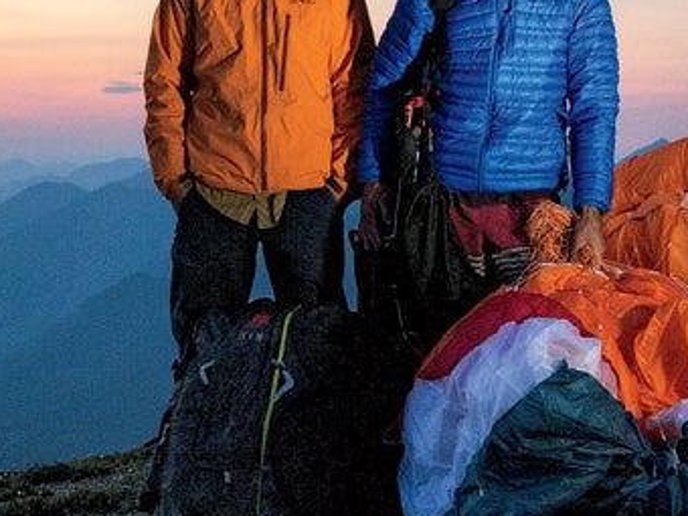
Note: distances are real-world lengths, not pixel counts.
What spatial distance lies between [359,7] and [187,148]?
174 cm

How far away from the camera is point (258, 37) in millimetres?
7942

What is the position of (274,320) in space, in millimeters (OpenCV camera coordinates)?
(-517, 457, 7955)

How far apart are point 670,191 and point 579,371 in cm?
325

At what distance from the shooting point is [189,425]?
7.81 meters

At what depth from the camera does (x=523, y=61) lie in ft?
25.6

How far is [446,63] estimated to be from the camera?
7.93 meters

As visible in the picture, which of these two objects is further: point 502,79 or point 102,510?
point 102,510

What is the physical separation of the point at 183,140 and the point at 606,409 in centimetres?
372

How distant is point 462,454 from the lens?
693 cm

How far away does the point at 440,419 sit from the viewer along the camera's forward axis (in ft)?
23.4

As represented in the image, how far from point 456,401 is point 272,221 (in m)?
1.97

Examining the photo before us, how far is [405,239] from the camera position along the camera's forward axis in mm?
7977

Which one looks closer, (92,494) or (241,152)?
(241,152)

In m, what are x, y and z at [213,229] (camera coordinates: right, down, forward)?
(-0.98, -0.21, 8.08)

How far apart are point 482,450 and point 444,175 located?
7.24ft

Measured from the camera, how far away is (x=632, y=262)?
9229 millimetres

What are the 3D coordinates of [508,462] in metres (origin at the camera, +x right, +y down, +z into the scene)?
(0.99, 1.23, 6.73)

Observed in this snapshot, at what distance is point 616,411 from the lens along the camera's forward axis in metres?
6.78

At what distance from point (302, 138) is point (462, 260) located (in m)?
1.48

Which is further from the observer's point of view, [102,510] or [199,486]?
[102,510]
